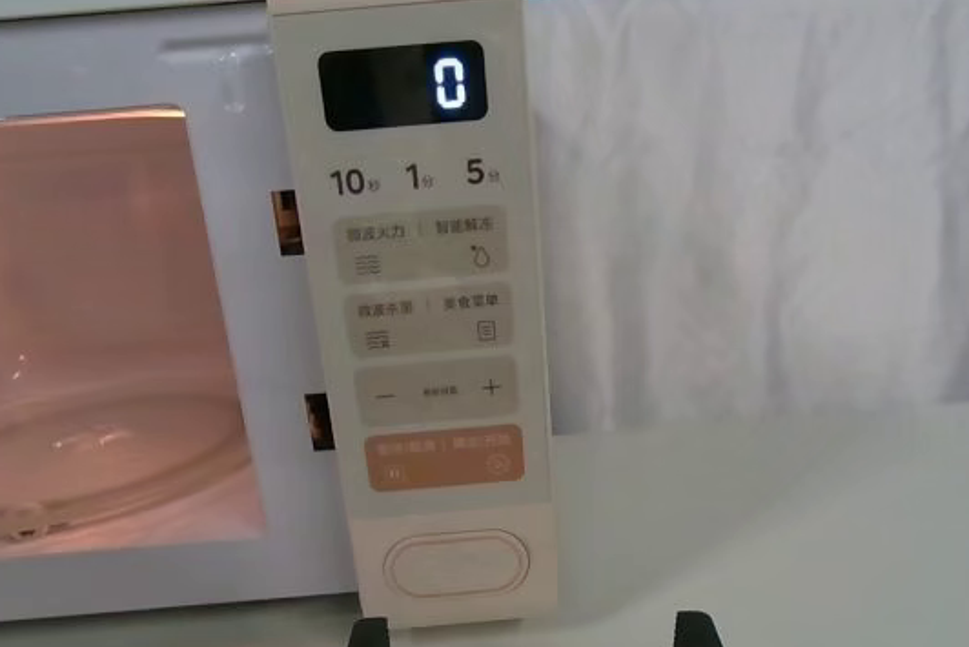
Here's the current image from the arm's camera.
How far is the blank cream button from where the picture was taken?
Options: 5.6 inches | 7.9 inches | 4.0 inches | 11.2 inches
11.2 inches
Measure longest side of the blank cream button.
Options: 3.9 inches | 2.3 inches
2.3 inches
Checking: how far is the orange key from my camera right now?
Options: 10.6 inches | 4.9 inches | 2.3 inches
10.6 inches
